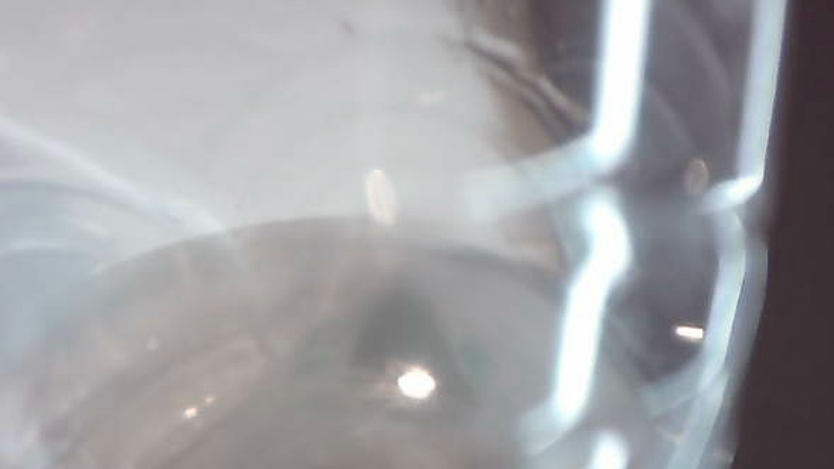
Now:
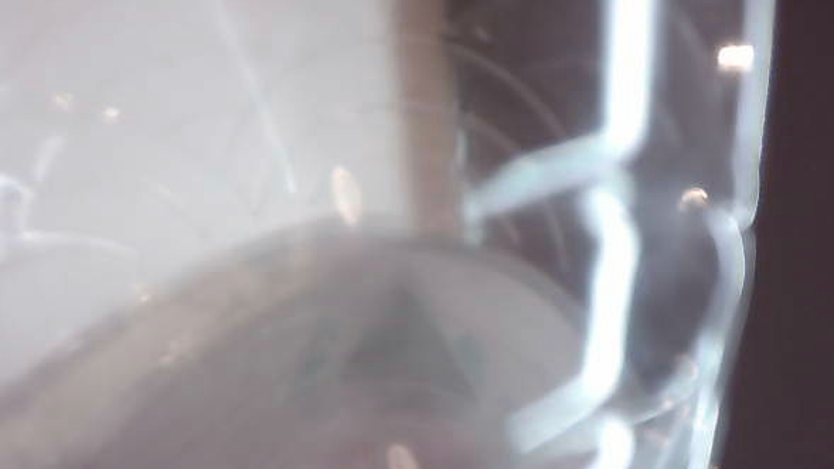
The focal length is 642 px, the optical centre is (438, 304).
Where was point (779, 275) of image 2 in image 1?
out of view
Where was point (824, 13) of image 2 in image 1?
out of view
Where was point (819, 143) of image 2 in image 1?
out of view
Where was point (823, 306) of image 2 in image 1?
out of view
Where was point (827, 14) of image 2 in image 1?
out of view
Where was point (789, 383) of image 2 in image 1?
out of view
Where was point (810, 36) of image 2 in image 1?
out of view
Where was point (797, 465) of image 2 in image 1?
out of view
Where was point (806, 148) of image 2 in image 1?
out of view
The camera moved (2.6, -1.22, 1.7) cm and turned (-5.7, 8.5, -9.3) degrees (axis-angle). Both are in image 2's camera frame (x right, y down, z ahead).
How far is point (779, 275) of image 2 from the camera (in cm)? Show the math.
In image 1: out of view, so can't triangulate
Depth by eye ≈ 42.2 cm
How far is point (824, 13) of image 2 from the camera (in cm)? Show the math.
In image 1: out of view, so can't triangulate
Depth by eye ≈ 37.7 cm
